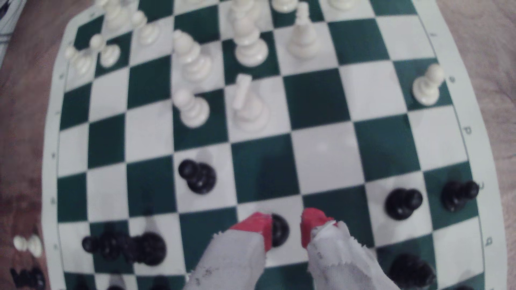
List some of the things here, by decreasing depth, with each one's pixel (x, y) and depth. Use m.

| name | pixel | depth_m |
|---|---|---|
| white chess pawn | [82, 63] | 0.225 |
| white chess pawn | [110, 54] | 0.222 |
| white chess pawn | [148, 33] | 0.220 |
| white chess pawn | [197, 66] | 0.205 |
| white chess pawn | [251, 50] | 0.200 |
| white chess pawn | [194, 111] | 0.194 |
| white chess pawn | [304, 42] | 0.192 |
| green white chessboard | [382, 132] | 0.188 |
| black chess pawn | [200, 177] | 0.182 |
| white chess pawn | [425, 88] | 0.180 |
| white chess pawn | [251, 113] | 0.180 |
| black chess pawn | [280, 229] | 0.175 |
| white chess pawn | [20, 243] | 0.173 |
| black chess pawn | [400, 203] | 0.162 |
| black chess pawn | [455, 195] | 0.160 |
| black chess pawn | [407, 271] | 0.150 |

